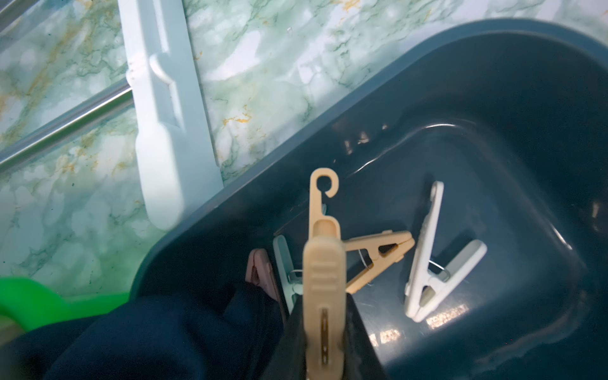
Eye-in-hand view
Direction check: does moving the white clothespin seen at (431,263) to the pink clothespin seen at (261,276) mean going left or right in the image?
left
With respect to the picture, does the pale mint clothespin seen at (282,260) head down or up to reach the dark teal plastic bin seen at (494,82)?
up
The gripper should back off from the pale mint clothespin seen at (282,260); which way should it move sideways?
right
